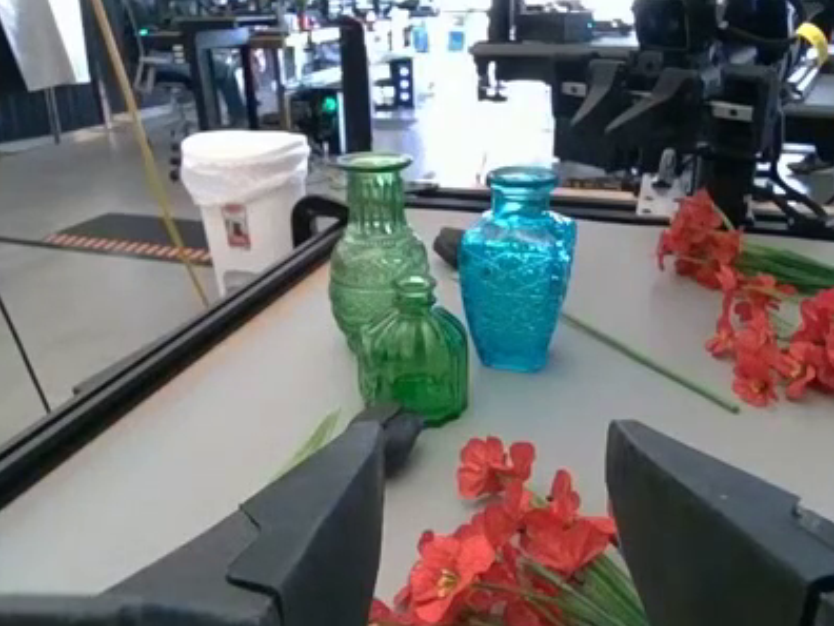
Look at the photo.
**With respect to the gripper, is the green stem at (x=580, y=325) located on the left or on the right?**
right

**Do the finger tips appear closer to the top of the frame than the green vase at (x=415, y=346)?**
no

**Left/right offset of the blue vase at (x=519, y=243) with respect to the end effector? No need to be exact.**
right 42 mm

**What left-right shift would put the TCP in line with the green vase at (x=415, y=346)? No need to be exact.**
left 21 mm

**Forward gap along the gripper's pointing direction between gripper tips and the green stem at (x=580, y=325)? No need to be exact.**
about 398 mm

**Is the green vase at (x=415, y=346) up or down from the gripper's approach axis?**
down

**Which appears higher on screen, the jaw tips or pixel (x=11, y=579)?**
the jaw tips

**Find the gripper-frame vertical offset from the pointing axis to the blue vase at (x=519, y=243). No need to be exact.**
down 29 mm

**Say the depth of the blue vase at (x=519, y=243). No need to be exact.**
about 420 mm

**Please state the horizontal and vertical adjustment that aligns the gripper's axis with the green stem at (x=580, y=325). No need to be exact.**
right 100 mm, down 107 mm

